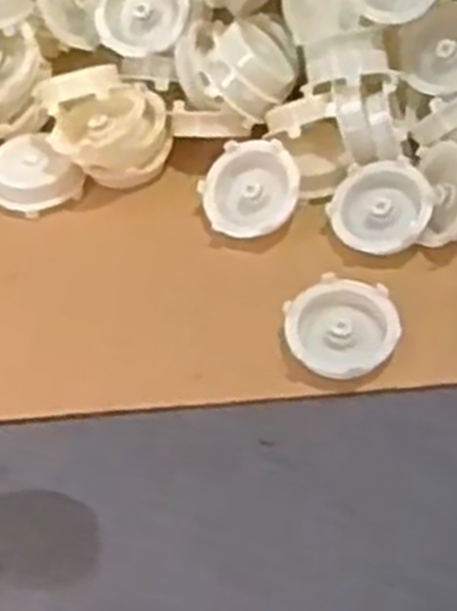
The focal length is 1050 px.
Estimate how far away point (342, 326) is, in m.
0.541
